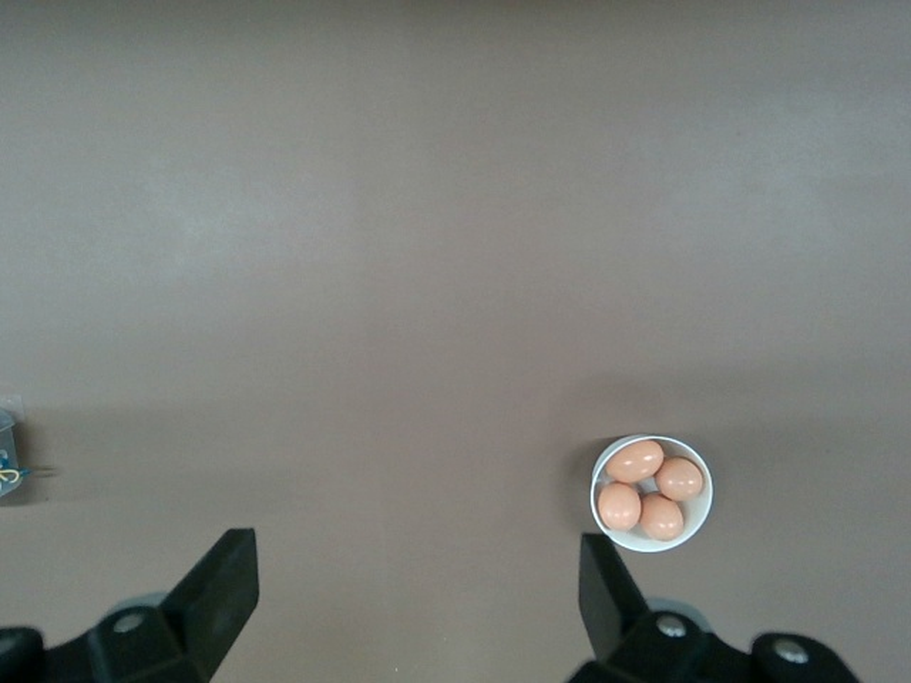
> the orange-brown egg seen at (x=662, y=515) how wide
3.9 cm
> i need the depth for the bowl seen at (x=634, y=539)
54.7 cm
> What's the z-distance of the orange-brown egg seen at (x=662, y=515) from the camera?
53.3 cm
